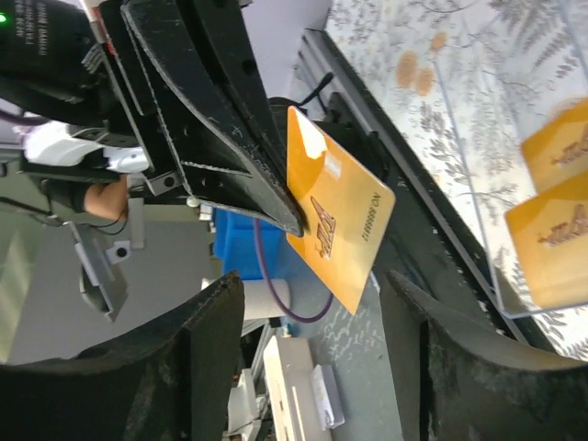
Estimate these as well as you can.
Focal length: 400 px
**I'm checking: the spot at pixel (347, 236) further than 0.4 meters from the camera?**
No.

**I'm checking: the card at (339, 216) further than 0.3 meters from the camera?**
No.

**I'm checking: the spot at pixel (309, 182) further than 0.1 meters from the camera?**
Yes.

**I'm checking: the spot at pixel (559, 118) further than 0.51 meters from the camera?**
No.

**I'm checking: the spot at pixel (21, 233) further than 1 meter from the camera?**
Yes.

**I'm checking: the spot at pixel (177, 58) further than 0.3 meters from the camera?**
No.

